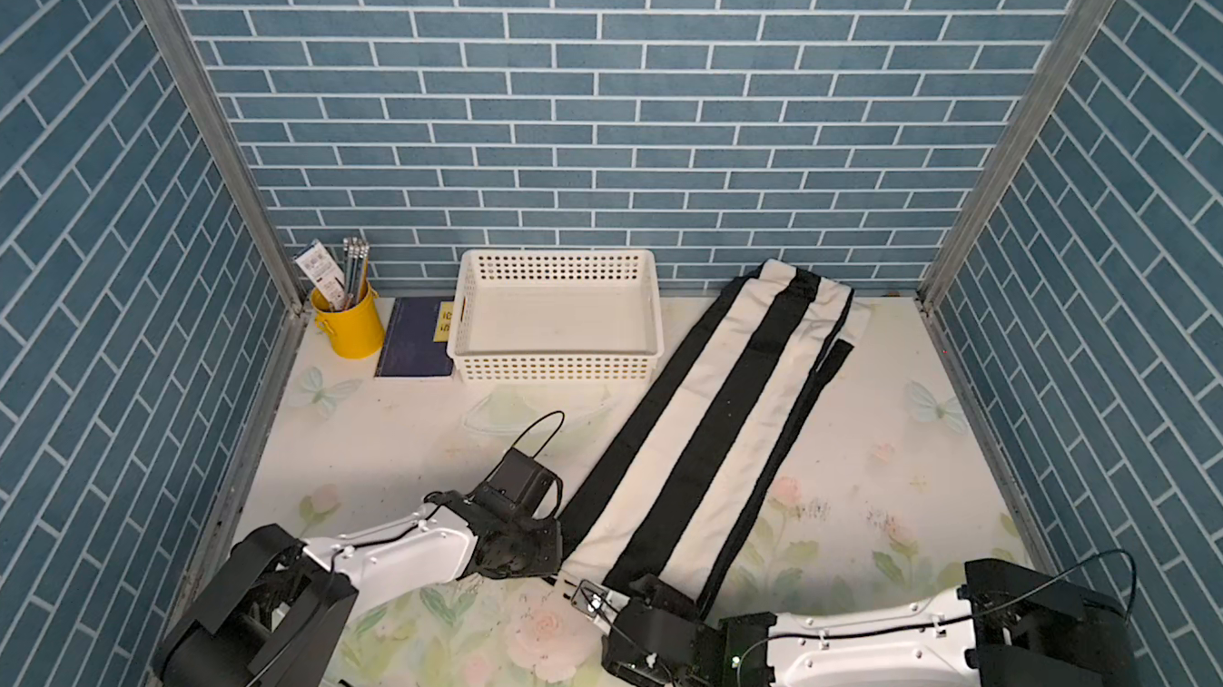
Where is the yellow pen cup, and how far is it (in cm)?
(357, 330), 108.4 cm
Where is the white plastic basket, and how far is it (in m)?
(521, 313), 1.200 m
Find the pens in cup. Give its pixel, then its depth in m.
(355, 250), 1.044 m
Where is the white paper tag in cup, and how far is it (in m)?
(320, 267), 1.058 m
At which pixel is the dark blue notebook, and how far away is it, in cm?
(411, 348), 113.2 cm
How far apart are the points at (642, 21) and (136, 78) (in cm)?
64.8
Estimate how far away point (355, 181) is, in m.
1.086
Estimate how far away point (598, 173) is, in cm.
107.5
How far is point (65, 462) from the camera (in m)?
0.715
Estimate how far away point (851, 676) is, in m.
0.521
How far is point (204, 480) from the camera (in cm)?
98.4
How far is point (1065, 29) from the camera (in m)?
0.889
